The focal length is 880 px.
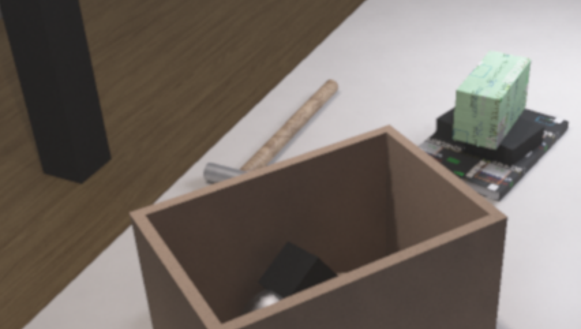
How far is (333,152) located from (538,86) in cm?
66.2

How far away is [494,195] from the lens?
3.960 ft

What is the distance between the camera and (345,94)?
4.851 ft

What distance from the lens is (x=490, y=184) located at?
121.1cm

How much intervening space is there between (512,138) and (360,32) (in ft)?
1.68

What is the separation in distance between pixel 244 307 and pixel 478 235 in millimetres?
280

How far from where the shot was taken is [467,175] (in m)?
1.23

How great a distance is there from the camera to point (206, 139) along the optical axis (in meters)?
2.89

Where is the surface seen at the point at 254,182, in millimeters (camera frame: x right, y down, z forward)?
(-37, 18, 897)

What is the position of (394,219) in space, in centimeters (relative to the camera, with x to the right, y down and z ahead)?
(11.9, 6.2, 99.8)

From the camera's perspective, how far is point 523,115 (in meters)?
1.36

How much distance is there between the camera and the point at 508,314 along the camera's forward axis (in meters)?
1.02

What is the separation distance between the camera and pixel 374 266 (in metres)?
0.77
